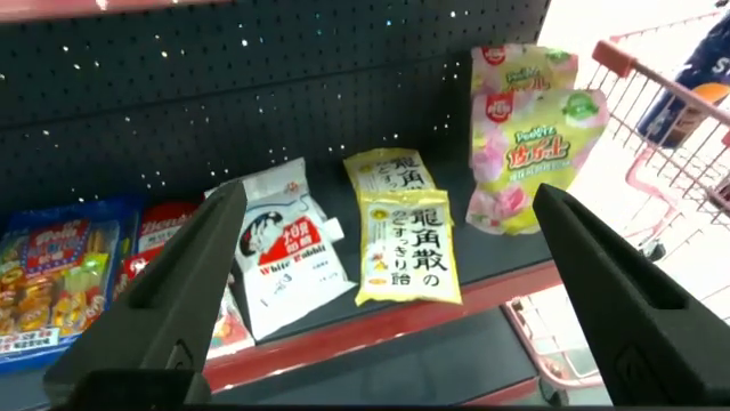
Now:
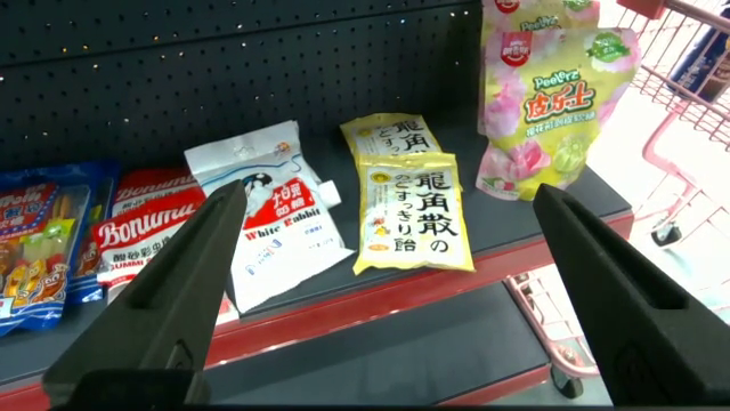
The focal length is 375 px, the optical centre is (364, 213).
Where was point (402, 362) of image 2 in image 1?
[399, 375]
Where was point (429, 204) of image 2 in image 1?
[423, 240]
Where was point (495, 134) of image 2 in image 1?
[481, 179]
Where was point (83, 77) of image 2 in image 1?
[116, 126]
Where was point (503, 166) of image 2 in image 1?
[489, 205]
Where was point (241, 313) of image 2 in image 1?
[256, 340]
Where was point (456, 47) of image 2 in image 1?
[449, 91]
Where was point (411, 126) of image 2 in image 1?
[408, 162]
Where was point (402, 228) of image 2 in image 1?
[398, 264]
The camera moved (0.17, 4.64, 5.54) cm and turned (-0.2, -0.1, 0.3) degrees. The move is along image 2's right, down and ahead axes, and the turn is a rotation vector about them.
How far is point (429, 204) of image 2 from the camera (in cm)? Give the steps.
In image 1: (423, 240)
Lens distortion: small
Corrected for the turn = (423, 240) rotated by (0.2, 0.1, -0.3) degrees = (424, 238)
Disparity in y = 238 − 204 = 34 px
Pixels from centre = 238 − 213 = 25 px
Depth = (focal length × move down − pixels from centre × move ahead) ÷ disparity = (375 × 4.64 − 25 × 5.54) ÷ 34 = (1740 − 138.5) ÷ 34 = 1601.5 ÷ 34 = 47.1 cm
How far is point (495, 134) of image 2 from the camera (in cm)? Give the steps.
In image 1: (481, 179)
Lens distortion: small
Corrected for the turn = (481, 179) rotated by (0.2, 0.1, -0.3) degrees = (482, 177)
Disparity in y = 177 − 134 = 43 px
Pixels from centre = 177 − 213 = -36 px
Depth = (focal length × move down − pixels from centre × move ahead) ÷ disparity = (375 × 4.64 − (-36) × 5.54) ÷ 43 = (1740 − (-199.44)) ÷ 43 = 1939.44 ÷ 43 = 45.1 cm
